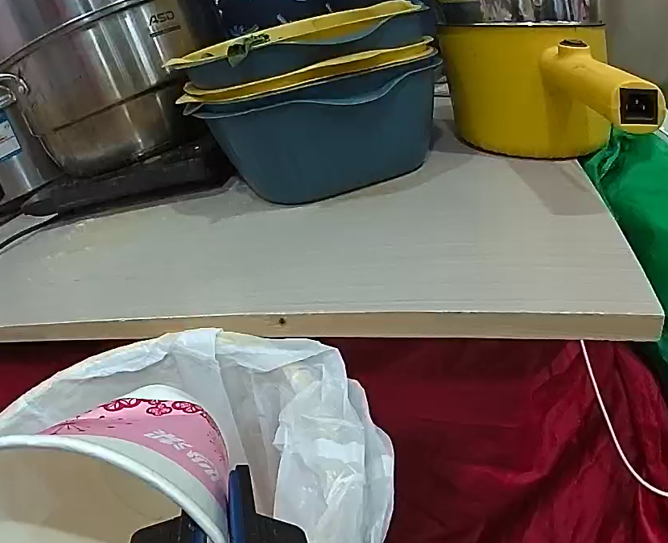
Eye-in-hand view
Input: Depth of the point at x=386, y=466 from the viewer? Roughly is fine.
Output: 19 cm
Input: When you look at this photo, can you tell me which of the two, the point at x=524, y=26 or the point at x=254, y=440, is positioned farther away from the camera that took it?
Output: the point at x=524, y=26
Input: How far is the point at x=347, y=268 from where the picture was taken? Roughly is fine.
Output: 31 cm
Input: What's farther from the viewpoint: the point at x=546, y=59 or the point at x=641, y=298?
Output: the point at x=546, y=59
